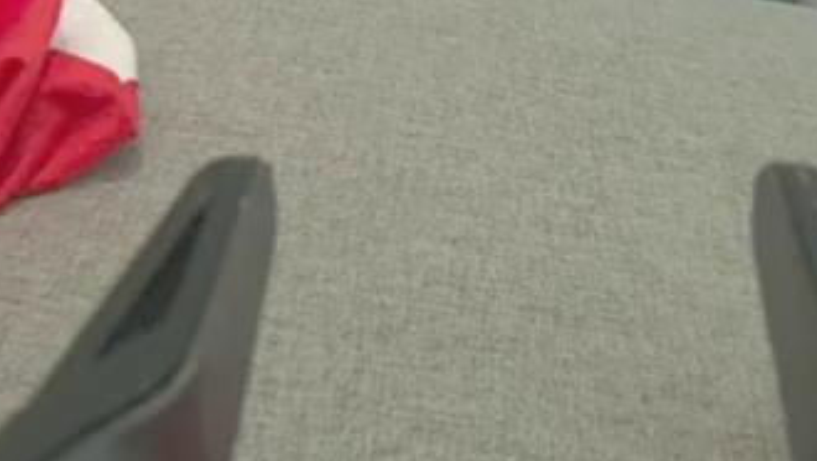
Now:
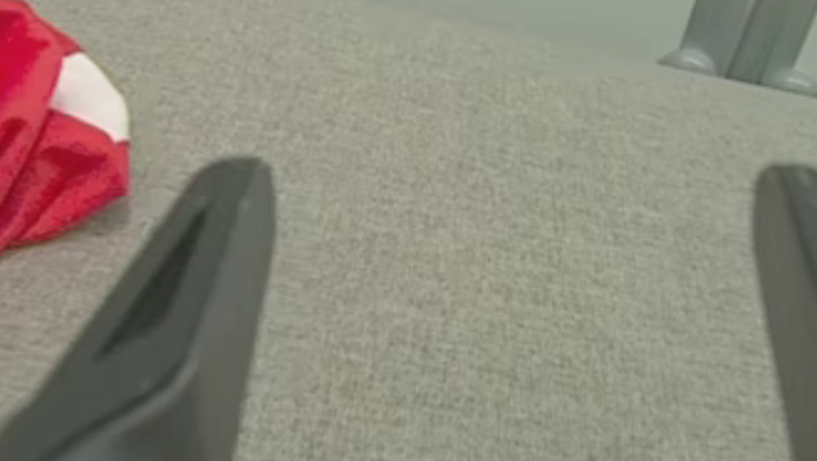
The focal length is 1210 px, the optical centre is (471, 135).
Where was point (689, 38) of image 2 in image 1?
out of view
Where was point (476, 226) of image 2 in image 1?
[510, 158]
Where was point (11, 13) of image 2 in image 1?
out of view
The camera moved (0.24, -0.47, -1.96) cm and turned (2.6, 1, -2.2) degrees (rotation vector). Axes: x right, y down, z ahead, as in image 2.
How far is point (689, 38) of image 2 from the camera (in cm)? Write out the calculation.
Match in image 1: out of view, so can't triangulate
Depth by eye ≈ 75.8 cm
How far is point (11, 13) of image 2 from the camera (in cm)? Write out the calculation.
Match in image 1: out of view, so can't triangulate
Depth by eye ≈ 30.3 cm
